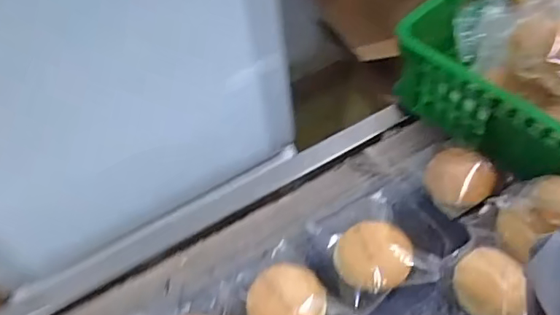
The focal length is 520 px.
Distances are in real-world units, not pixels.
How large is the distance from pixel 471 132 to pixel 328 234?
0.866 feet

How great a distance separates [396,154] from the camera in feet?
2.69

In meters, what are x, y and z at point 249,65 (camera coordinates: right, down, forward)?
(-0.057, -0.170, 0.961)

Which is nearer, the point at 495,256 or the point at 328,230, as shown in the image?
the point at 495,256

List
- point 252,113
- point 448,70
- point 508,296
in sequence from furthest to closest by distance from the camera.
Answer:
1. point 252,113
2. point 448,70
3. point 508,296

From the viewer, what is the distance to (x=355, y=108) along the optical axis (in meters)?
1.61

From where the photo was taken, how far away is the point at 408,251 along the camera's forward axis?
688 mm

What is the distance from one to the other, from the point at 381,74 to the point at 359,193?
0.77 metres

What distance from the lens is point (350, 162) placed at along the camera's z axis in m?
0.84

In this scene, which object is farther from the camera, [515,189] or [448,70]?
[448,70]

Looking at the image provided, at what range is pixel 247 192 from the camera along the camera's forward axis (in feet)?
3.00

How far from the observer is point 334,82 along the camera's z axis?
5.078ft

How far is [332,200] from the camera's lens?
79.1 cm

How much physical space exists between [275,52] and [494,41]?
0.36 metres

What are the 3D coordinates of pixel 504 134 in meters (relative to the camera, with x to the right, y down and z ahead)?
(0.324, -0.033, 0.755)

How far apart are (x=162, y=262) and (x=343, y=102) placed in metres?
0.97

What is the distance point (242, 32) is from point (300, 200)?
323 millimetres

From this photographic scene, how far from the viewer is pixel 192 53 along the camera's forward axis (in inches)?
39.13

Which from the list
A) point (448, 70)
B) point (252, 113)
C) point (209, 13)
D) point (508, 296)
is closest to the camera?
point (508, 296)

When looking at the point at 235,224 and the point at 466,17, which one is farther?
the point at 466,17

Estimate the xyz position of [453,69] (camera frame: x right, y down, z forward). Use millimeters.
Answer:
(244, -124, 735)

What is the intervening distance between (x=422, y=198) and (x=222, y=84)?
462 millimetres

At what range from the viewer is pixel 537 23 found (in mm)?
787
